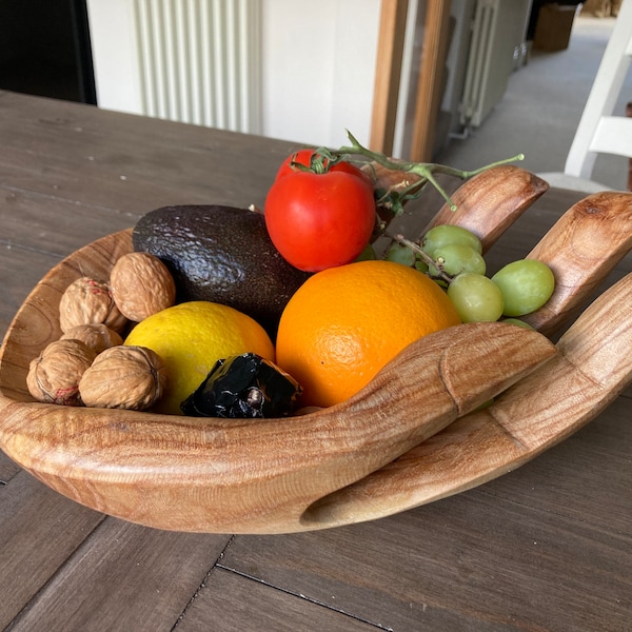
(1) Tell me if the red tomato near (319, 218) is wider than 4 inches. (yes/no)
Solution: No.
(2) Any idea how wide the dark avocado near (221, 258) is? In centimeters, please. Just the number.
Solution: 5.6
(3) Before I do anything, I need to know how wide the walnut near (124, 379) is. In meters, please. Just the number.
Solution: 0.040
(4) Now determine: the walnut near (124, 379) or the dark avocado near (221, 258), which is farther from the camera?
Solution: dark avocado
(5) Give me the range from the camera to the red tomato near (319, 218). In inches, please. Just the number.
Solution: 19.1
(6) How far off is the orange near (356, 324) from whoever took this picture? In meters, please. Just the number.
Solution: 0.454
